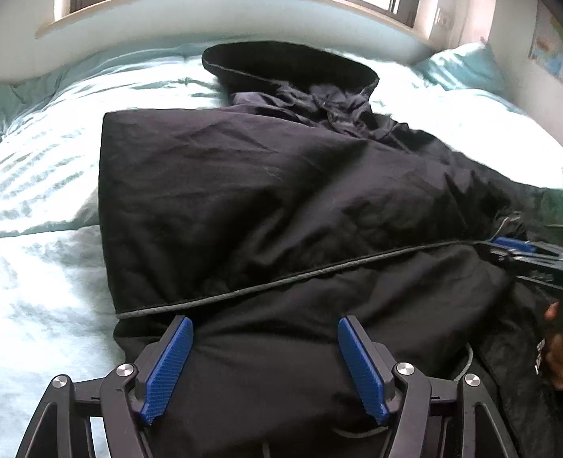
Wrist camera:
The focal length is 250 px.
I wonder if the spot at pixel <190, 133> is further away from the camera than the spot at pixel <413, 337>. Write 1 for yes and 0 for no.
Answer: 1
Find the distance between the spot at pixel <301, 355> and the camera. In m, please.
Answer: 0.104
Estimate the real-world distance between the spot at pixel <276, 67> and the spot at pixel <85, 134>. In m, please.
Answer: 0.277
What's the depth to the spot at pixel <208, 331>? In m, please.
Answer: 0.110
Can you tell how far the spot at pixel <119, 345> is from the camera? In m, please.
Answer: 0.096
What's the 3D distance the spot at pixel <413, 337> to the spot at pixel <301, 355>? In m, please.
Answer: 0.067
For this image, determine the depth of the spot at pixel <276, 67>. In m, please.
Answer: 0.316
